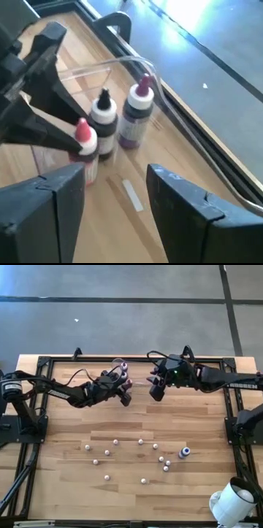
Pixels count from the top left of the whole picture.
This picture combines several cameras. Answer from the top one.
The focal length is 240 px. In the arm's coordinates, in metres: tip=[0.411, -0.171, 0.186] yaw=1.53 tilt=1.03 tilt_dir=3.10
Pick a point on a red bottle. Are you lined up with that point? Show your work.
Red bottle: at (86, 149)
Going straight down, the gripper lands at: (107, 256)
Offset right in the picture ≈ -0.021 m
Offset up in the picture ≈ 0.073 m
Picture right, in the arm's axes = (cos(yaw), sin(yaw)) = (cos(1.53), sin(1.53)) = (0.041, 0.999)
Picture up, in the arm's axes = (-sin(yaw), cos(yaw)) = (-0.999, 0.041)
Move = offset right × picture right + offset up × picture up = -0.021 × (0.041, 0.999) + 0.073 × (-0.999, 0.041) = (-0.074, -0.018) m
New position = tip + move = (0.411, -0.171) + (-0.074, -0.018) = (0.337, -0.189) m
Length of the move = √((-0.074)² + (-0.018)²) = 0.076 m
Lined up (within 0.02 m)? 0.076 ≥ 0.02, so no
